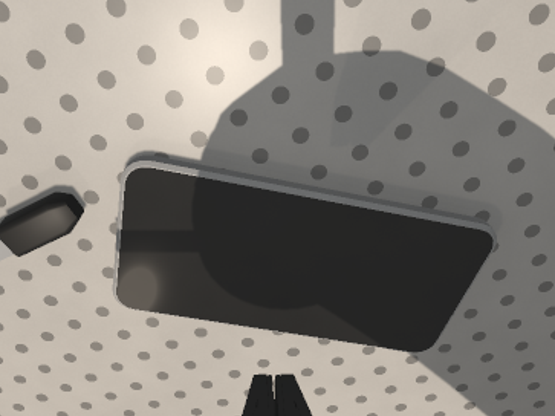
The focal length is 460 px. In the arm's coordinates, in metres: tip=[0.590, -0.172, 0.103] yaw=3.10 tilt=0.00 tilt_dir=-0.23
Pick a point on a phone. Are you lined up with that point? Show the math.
Phone: pixel (291, 256)
Spot straight below the gripper: (264, 276)
Gap right in the picture ≈ 0.011 m
Gap up in the picture ≈ 0.010 m
Picture right, in the arm's axes = (cos(yaw), sin(yaw)) = (cos(3.10), sin(3.10)) = (-0.999, 0.042)
Picture up, in the arm's axes = (-sin(yaw), cos(yaw)) = (-0.042, -0.999)
Move = gap right × picture right + gap up × picture up = 0.011 × (-0.999, 0.042) + 0.010 × (-0.042, -0.999) = (-0.011, -0.010) m
New position = tip + move = (0.590, -0.172) + (-0.011, -0.010) = (0.579, -0.182) m
Distance to move = √((-0.011)² + (-0.010)²) = 0.015 m
Lined up (within 0.02 m)? 0.015 < 0.02, so yes
